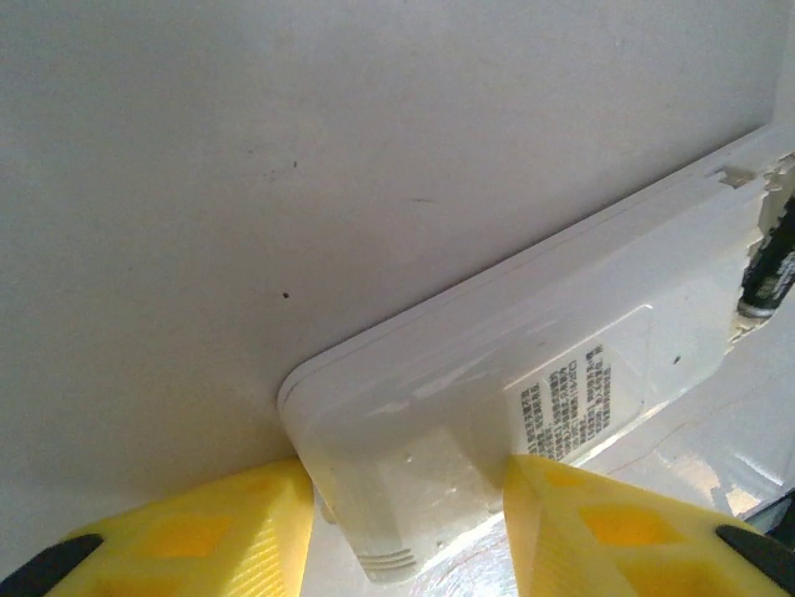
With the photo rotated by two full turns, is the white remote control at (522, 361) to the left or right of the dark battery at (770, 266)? Left
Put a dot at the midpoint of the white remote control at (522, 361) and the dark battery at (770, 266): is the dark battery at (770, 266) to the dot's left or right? Right
